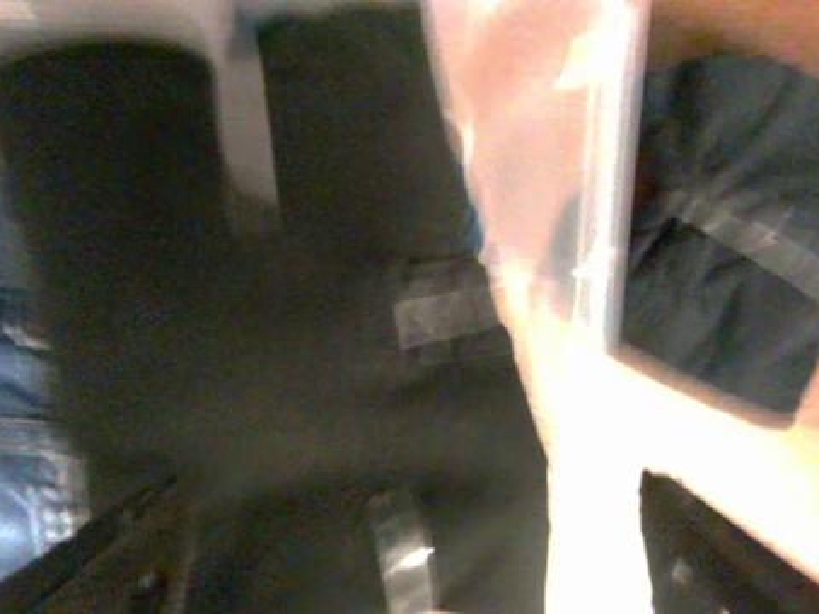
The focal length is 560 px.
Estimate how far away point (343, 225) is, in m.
0.14
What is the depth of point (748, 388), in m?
0.26
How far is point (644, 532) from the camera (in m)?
0.09
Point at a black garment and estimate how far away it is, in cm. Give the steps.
Pixel: (784, 195)
Endpoints: (680, 367), (818, 81)
Size in the image = sqrt((818 - 680)^2 + (367 - 81)^2) = 318 px
Actual size: about 14.1 cm
Depth = focal length * actual size / size in the image = 560 * 14.1 / 318 = 24.8 cm
